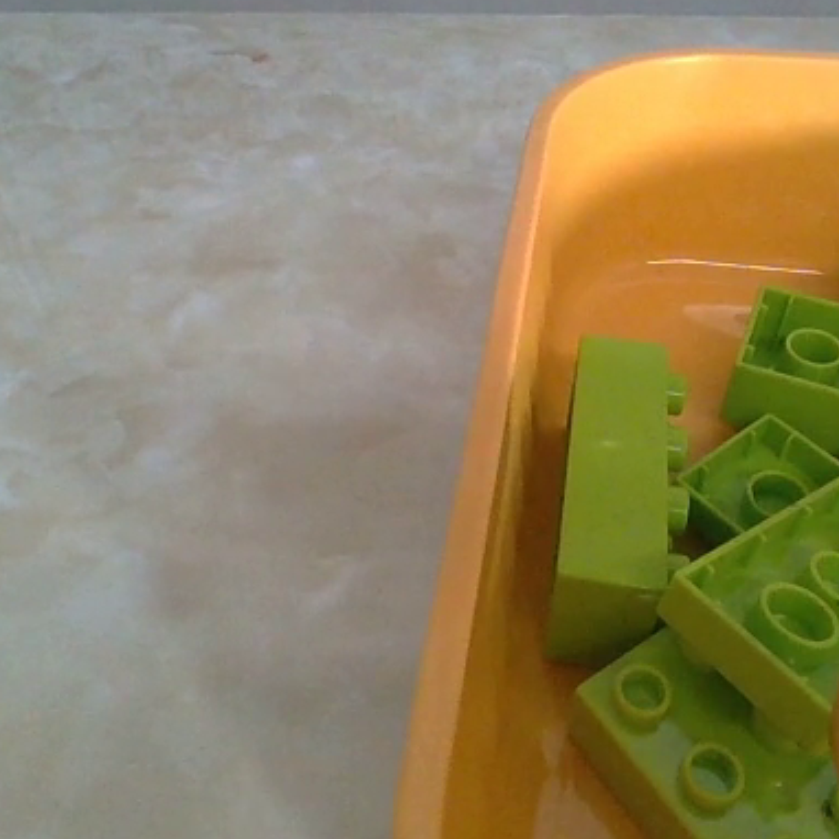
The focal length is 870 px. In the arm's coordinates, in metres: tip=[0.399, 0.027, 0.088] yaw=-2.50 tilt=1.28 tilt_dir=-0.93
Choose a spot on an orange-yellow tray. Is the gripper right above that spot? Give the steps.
Orange-yellow tray: pixel (488, 392)
Going straight down, the gripper lands at: (404, 734)
Offset right in the picture ≈ 0.013 m
Offset up in the picture ≈ 0.055 m
Picture right, in the arm's axes = (cos(yaw), sin(yaw)) = (cos(-2.50), sin(-2.50)) = (-0.801, -0.598)
Picture up, in the arm's axes = (-sin(yaw), cos(yaw)) = (0.598, -0.801)
Move = offset right × picture right + offset up × picture up = 0.013 × (-0.801, -0.598) + 0.055 × (0.598, -0.801) = (0.022, -0.052) m
Target = tip + move = (0.399, 0.027) + (0.022, -0.052) = (0.421, -0.025) m
Distance to move = √(0.022² + (-0.052)²) = 0.056 m
Lined up (within 0.02 m)? 0.056 ≥ 0.02, so no
